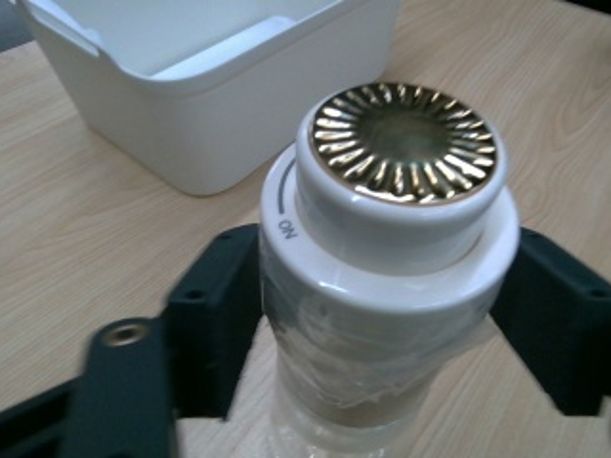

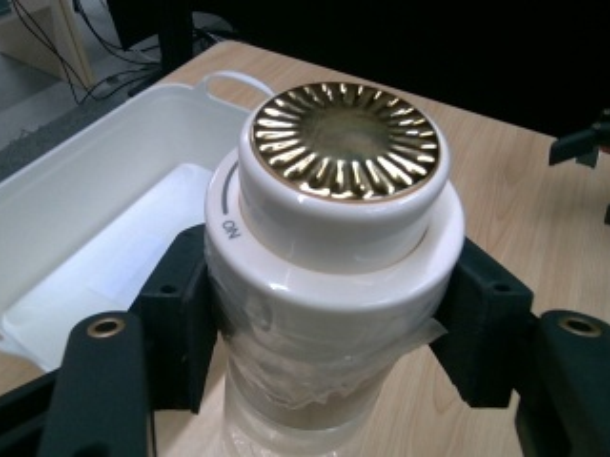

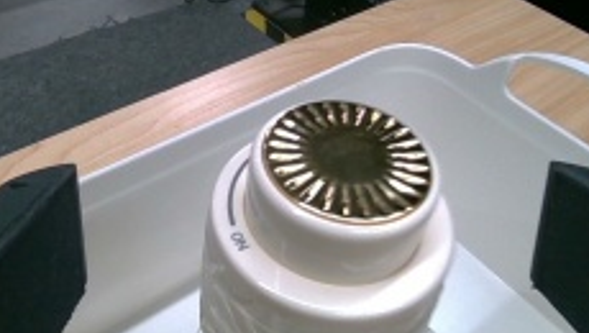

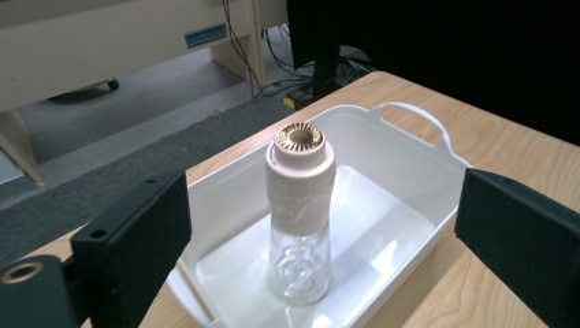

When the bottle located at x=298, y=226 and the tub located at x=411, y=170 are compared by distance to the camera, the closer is the bottle.
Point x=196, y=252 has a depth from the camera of 31.1 centimeters.
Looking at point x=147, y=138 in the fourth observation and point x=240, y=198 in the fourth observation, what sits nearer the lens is point x=240, y=198 in the fourth observation.
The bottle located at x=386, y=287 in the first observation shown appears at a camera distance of 6.8 centimeters.
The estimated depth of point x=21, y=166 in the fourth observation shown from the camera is 123.2 centimeters.
